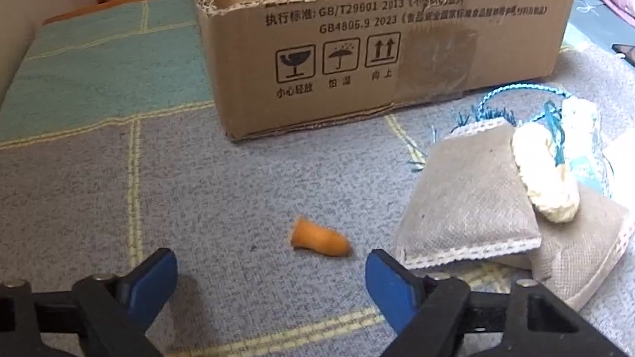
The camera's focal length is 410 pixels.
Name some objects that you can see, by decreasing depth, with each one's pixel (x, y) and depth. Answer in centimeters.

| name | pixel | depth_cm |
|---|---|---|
| small orange object | [306, 234] | 16.1 |
| blue braided cord | [552, 118] | 15.0 |
| gray fabric pouch | [469, 200] | 14.1 |
| white rope tassel | [552, 190] | 11.8 |

